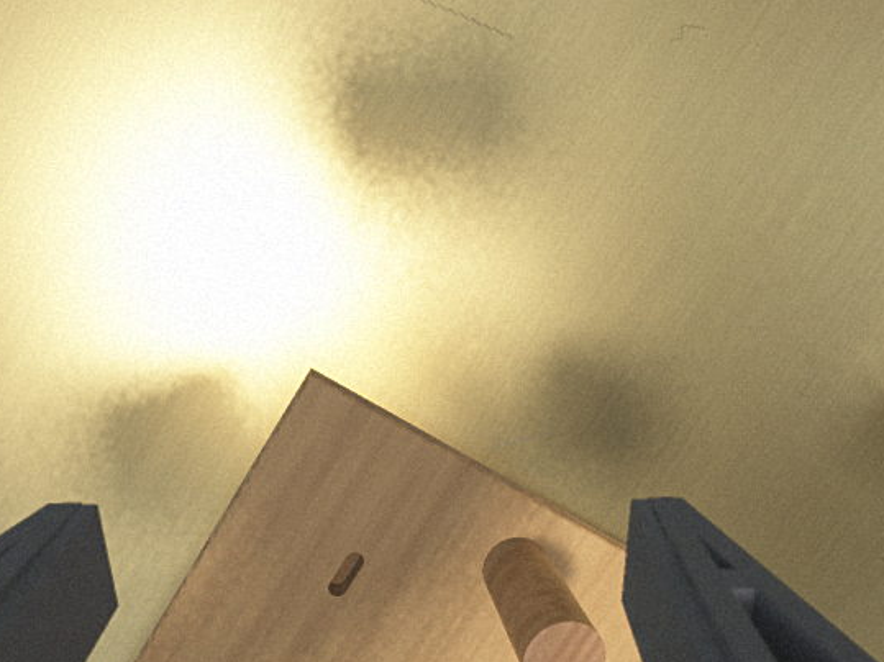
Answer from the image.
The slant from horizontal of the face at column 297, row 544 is 0 deg.
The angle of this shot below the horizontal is 77 deg.
